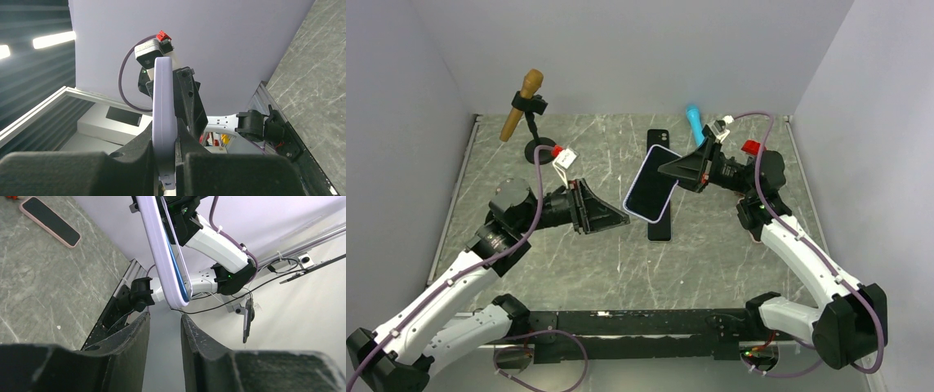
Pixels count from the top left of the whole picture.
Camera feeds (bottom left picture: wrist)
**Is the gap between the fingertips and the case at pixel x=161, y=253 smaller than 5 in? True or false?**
true

